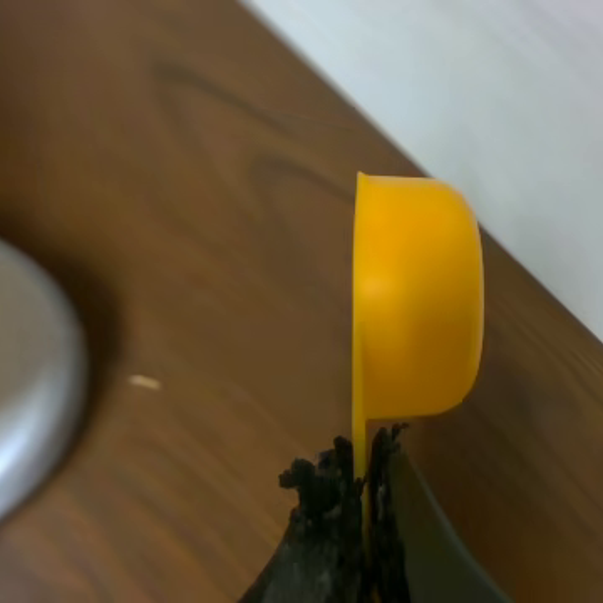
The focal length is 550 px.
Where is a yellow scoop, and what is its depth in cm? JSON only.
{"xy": [416, 258], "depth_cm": 10.4}
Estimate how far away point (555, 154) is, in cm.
35.3
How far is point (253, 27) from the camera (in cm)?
41.7
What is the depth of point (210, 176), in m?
0.350
